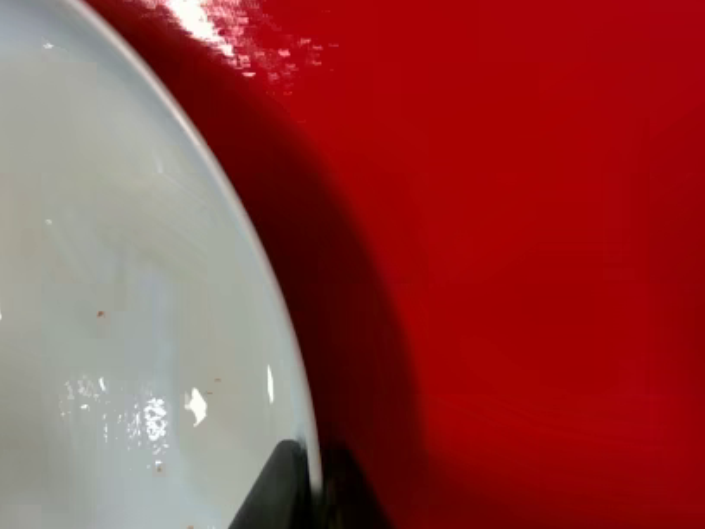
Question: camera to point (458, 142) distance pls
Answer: 8.6 cm

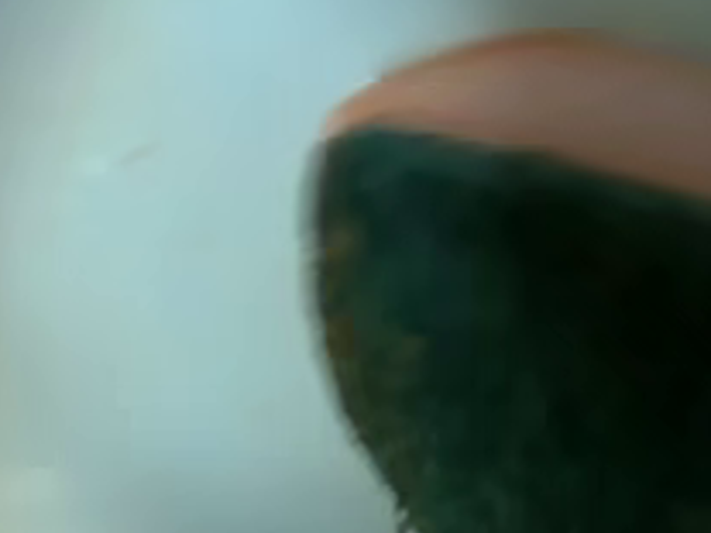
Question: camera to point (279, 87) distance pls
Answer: 9.4 cm

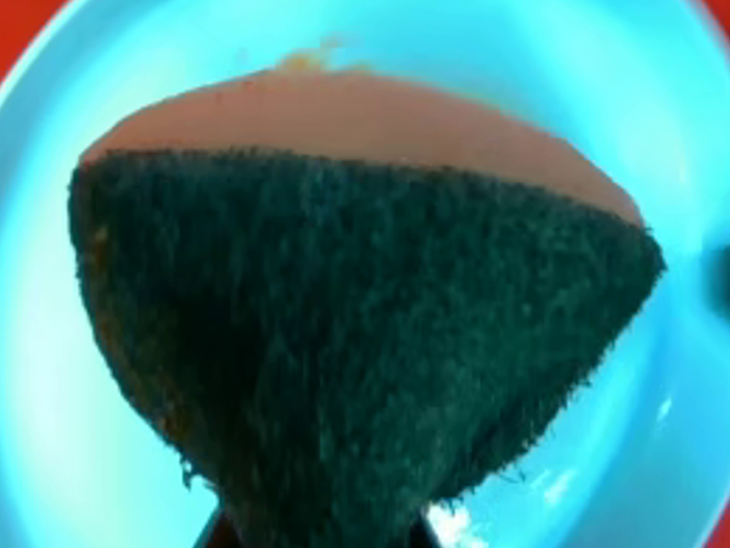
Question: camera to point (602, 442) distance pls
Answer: 23.1 cm

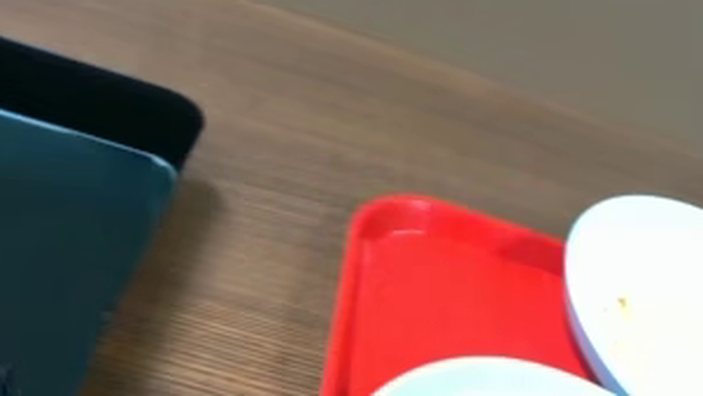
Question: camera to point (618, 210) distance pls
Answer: 42.5 cm

